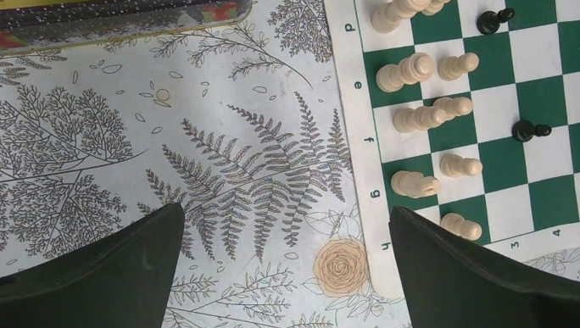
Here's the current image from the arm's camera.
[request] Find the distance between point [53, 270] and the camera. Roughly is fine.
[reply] Somewhere near 8 cm.
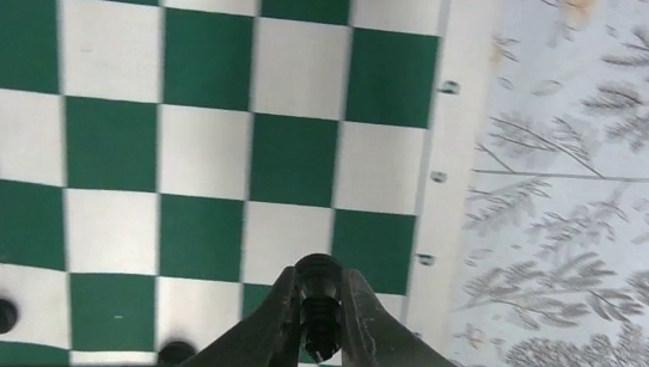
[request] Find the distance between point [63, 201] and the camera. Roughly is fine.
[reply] Somewhere near 22 cm.
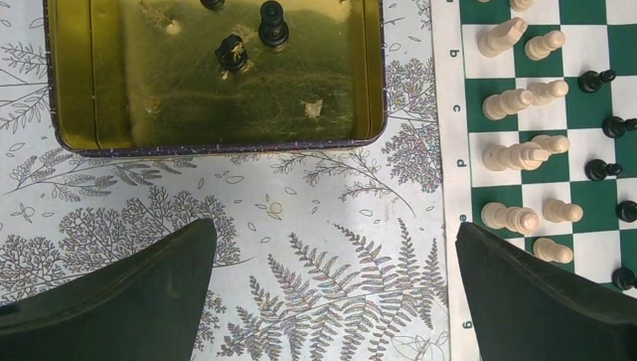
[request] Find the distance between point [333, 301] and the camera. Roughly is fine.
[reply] Somewhere near 28 cm.
